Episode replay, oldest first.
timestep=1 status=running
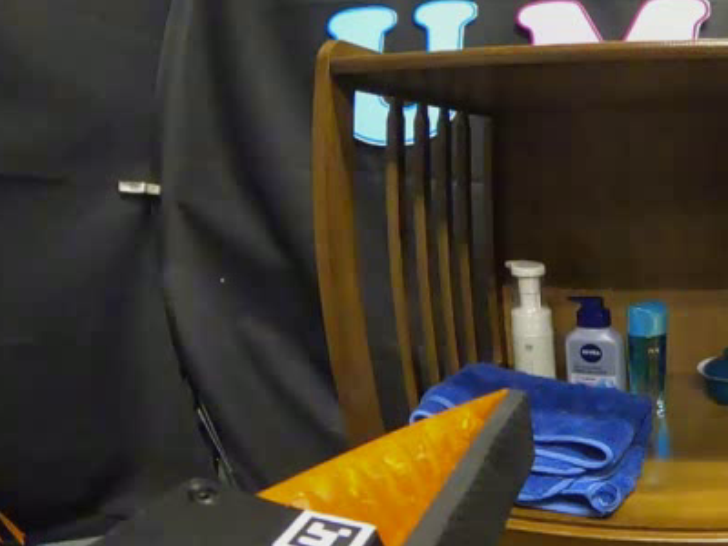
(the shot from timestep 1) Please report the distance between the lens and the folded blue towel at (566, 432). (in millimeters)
432 millimeters

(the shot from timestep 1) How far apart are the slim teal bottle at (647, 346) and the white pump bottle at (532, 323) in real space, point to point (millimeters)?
118 millimeters

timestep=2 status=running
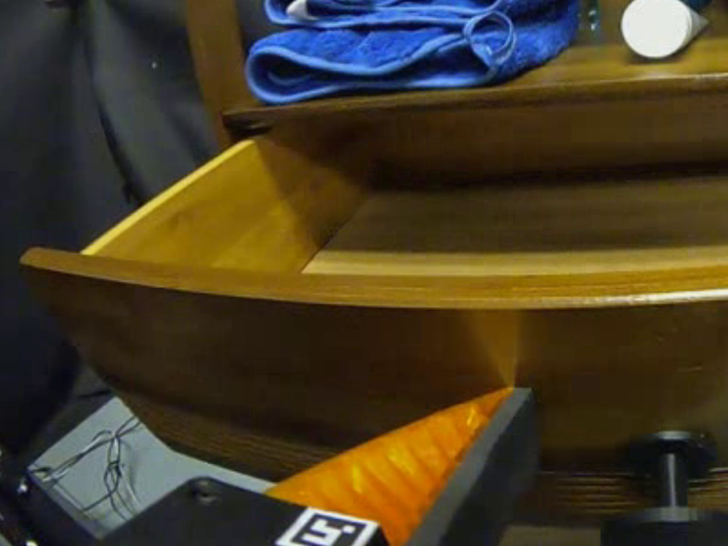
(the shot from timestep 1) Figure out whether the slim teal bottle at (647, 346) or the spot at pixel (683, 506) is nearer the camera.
The spot at pixel (683, 506)

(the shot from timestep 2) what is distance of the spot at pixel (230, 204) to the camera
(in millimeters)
347 millimeters

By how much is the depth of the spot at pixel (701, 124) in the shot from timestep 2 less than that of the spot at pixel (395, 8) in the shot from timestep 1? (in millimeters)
756 millimeters

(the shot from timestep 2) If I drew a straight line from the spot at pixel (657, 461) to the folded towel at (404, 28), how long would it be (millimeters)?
267 millimeters

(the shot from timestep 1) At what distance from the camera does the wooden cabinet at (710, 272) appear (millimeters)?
595 millimeters

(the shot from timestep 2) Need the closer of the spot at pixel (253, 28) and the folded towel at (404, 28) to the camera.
The folded towel at (404, 28)

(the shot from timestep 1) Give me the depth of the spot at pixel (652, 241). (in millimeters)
625 millimeters

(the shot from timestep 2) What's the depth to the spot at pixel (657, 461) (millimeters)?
133 millimeters

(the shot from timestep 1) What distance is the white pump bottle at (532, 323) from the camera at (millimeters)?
590 millimeters

